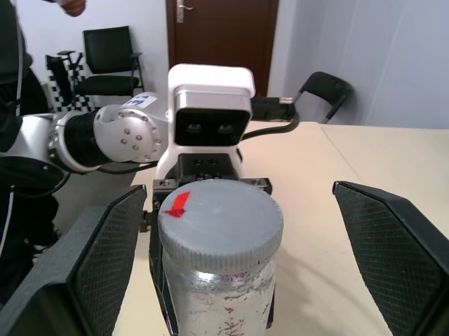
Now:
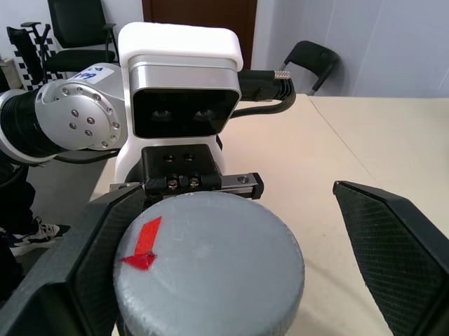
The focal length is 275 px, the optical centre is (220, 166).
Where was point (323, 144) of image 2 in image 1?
[333, 169]
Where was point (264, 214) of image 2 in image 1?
moved
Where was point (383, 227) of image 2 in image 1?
on the gripper
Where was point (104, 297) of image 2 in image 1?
on the gripper
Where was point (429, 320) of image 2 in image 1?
on the gripper
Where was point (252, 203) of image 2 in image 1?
moved
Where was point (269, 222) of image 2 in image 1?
moved
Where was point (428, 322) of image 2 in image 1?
on the gripper
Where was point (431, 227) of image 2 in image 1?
on the gripper
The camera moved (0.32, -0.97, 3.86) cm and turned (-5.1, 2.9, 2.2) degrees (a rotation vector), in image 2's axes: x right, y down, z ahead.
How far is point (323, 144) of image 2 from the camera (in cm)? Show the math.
In image 1: (333, 169)
Lens distortion: small
With the camera's turn undone = (333, 169) rotated by (5.1, -2.9, -2.2) degrees = (317, 141)
Disparity in x = 317 - 323 = -6 px, too small to triangulate
Depth ≈ 46.6 cm
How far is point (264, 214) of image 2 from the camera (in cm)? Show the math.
In image 1: it moved, so can't triangulate
Depth ≈ 8.0 cm
